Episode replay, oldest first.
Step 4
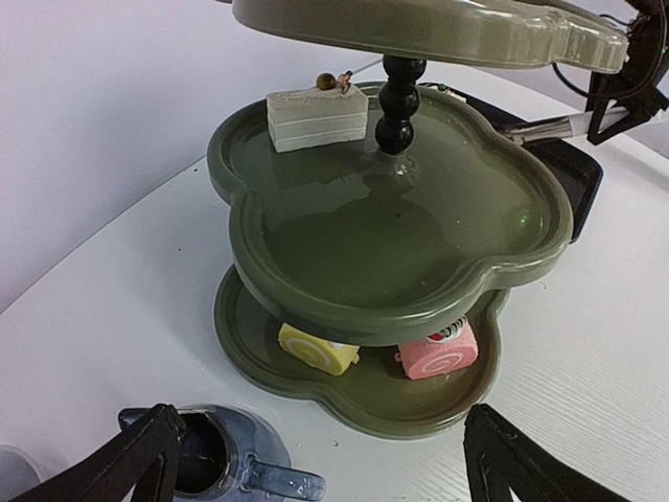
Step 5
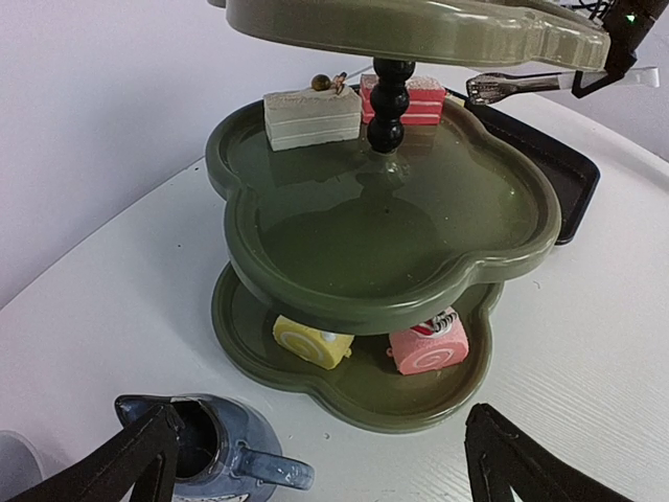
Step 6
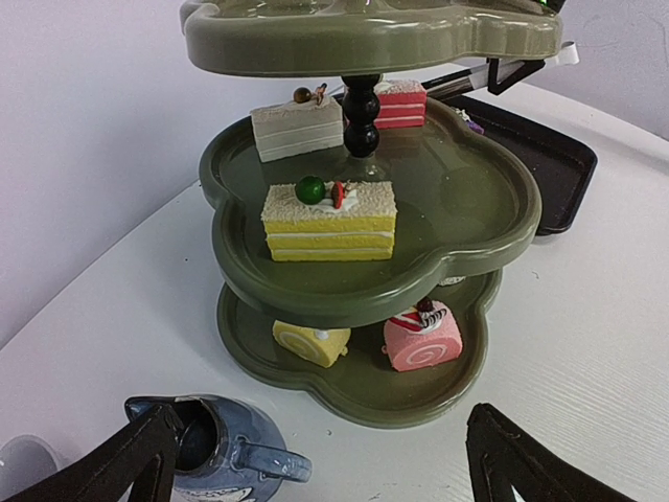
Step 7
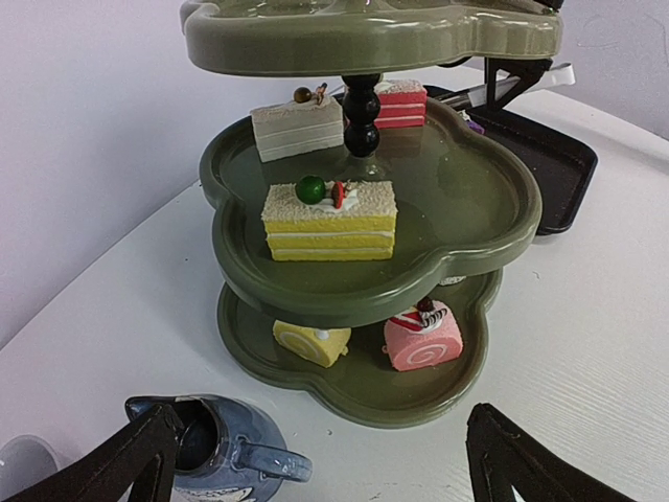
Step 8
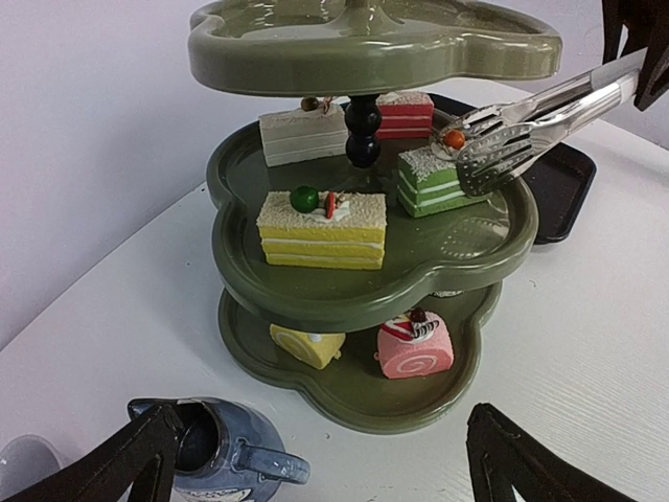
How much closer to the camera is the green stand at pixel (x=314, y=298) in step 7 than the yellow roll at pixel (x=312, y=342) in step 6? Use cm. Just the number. 9.6
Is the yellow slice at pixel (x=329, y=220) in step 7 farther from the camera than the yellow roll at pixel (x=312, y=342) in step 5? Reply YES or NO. NO.
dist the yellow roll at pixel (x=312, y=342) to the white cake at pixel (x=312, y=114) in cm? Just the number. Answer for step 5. 16.3
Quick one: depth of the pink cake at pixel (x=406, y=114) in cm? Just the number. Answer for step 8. 27.5
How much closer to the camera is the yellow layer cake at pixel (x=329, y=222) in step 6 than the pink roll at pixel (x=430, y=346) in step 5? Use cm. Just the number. 6.8
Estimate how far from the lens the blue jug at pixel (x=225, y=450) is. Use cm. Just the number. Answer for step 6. 17.8
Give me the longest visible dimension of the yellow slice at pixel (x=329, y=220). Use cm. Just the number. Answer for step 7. 6.5
